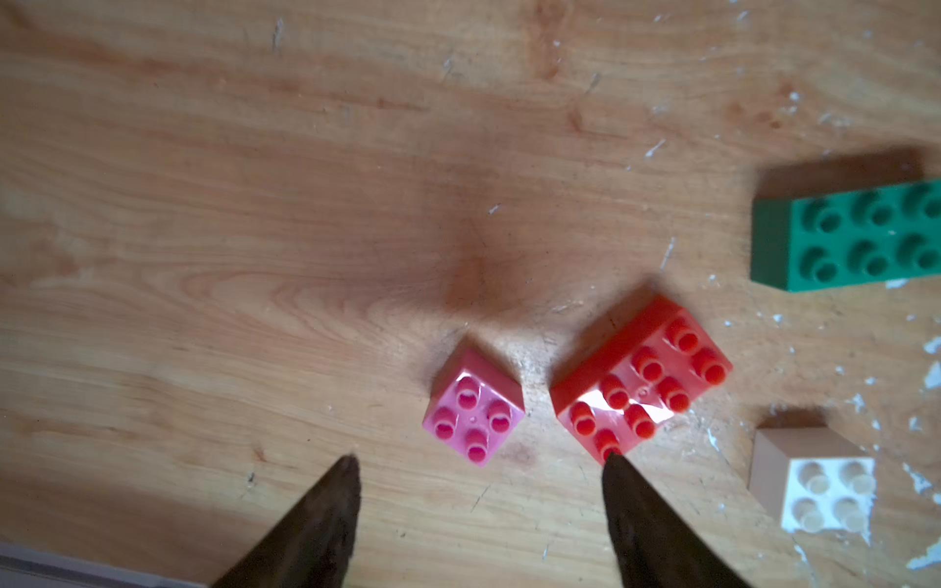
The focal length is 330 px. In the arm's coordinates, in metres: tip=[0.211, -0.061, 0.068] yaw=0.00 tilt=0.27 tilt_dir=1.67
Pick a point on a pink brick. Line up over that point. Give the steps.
Pink brick: at (474, 407)
Spot straight below the gripper: (478, 400)
Error right in the image ≈ -0.002 m
Error up in the image ≈ -0.002 m
Image right, in the arm's axes = (cos(yaw), sin(yaw)) = (cos(0.00), sin(0.00)) = (1.000, 0.000)
Image up, in the arm's axes = (-sin(yaw), cos(yaw)) = (0.000, 1.000)
Move = error right * image right + error up * image up = -0.002 * (1.000, 0.000) + (-0.002) * (0.000, 1.000) = (-0.002, -0.002) m
New position = tip + move = (0.211, -0.061) + (-0.002, -0.002) = (0.209, -0.063) m
Distance to move = sqrt((-0.002)^2 + (-0.002)^2) = 0.003 m
Already lined up (within 0.02 m)? 0.003 < 0.02, so yes
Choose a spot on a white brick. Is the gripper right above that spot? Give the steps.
White brick: at (814, 488)
Spot straight below the gripper: (478, 400)
Error right in the image ≈ 0.134 m
Error up in the image ≈ -0.033 m
Image right, in the arm's axes = (cos(yaw), sin(yaw)) = (cos(0.00), sin(0.00)) = (1.000, 0.000)
Image up, in the arm's axes = (-sin(yaw), cos(yaw)) = (0.000, 1.000)
Move = error right * image right + error up * image up = 0.134 * (1.000, 0.000) + (-0.033) * (0.000, 1.000) = (0.134, -0.033) m
New position = tip + move = (0.211, -0.061) + (0.134, -0.033) = (0.345, -0.094) m
Distance to move = sqrt(0.134^2 + (-0.033)^2) = 0.138 m
Lined up (within 0.02 m)? 0.138 >= 0.02, so no
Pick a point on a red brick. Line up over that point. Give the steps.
Red brick: at (641, 376)
Spot straight below the gripper: (478, 400)
Error right in the image ≈ 0.062 m
Error up in the image ≈ 0.011 m
Image right, in the arm's axes = (cos(yaw), sin(yaw)) = (cos(0.00), sin(0.00)) = (1.000, 0.000)
Image up, in the arm's axes = (-sin(yaw), cos(yaw)) = (0.000, 1.000)
Move = error right * image right + error up * image up = 0.062 * (1.000, 0.000) + 0.011 * (0.000, 1.000) = (0.062, 0.011) m
New position = tip + move = (0.211, -0.061) + (0.062, 0.011) = (0.273, -0.050) m
Distance to move = sqrt(0.062^2 + 0.011^2) = 0.063 m
Already lined up (within 0.02 m)? 0.063 >= 0.02, so no
